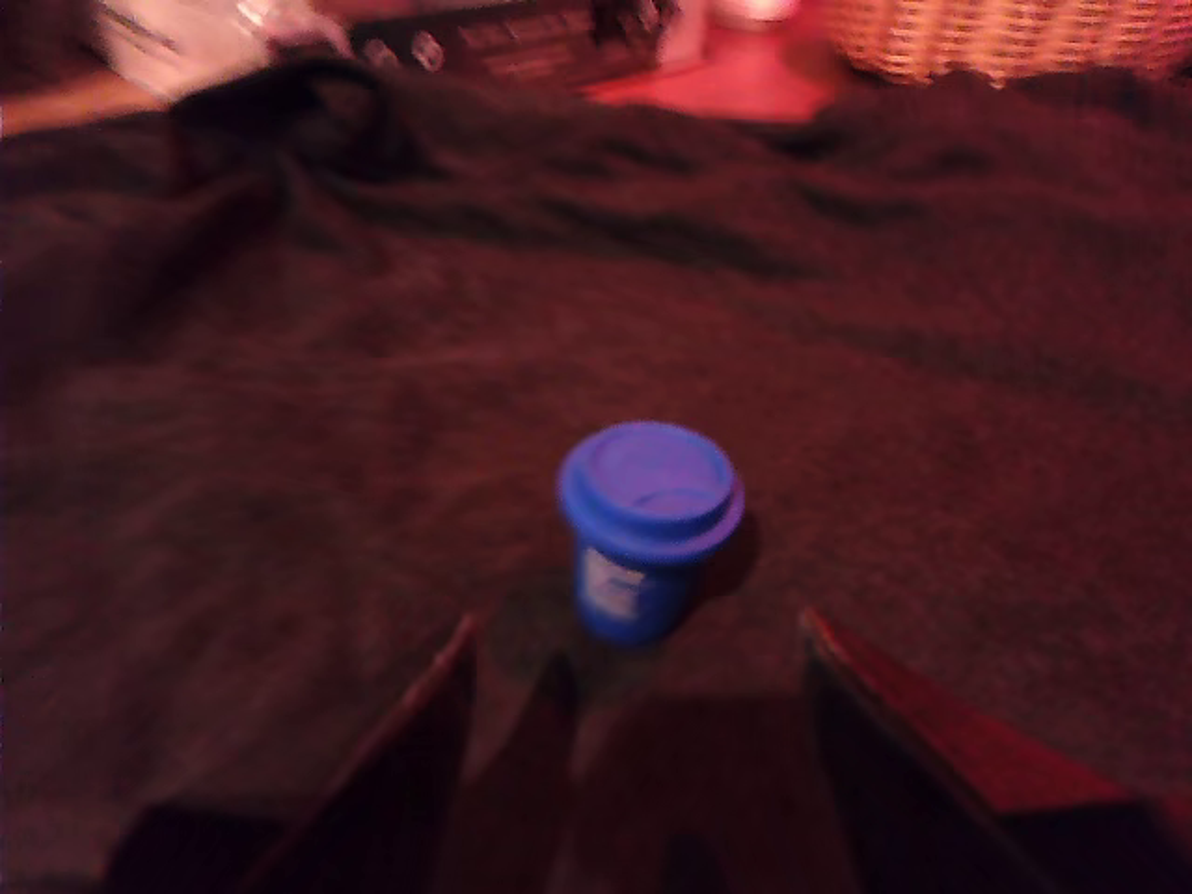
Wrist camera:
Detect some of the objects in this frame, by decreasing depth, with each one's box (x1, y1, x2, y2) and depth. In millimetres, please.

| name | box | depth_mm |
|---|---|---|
| black box | [348, 0, 706, 88] | 440 |
| dark cloth | [0, 61, 1192, 892] | 243 |
| blue toy cup | [557, 421, 745, 646] | 154 |

